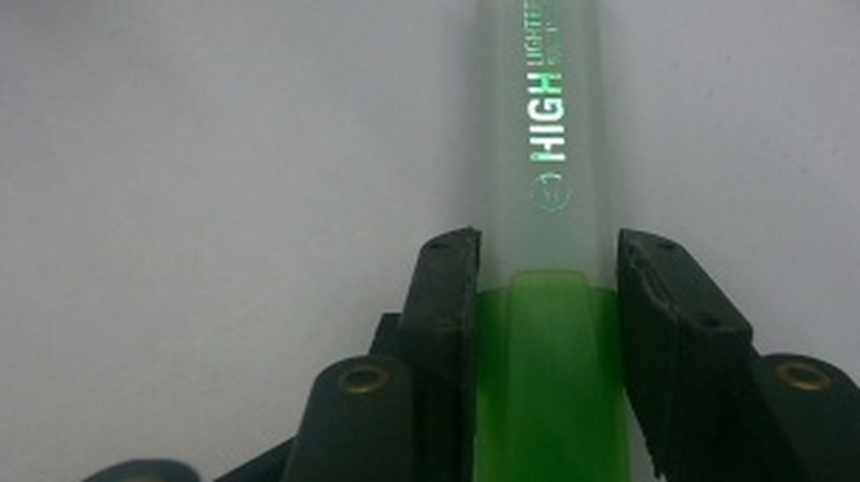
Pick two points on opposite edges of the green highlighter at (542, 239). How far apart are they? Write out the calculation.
Real size ~ 1.9 cm
Opposite edges: (486, 239), (613, 239)
Size in the image = 613 - 486 = 127 px
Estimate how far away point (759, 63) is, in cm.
13.8
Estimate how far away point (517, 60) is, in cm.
10.0
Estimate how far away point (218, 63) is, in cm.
13.9
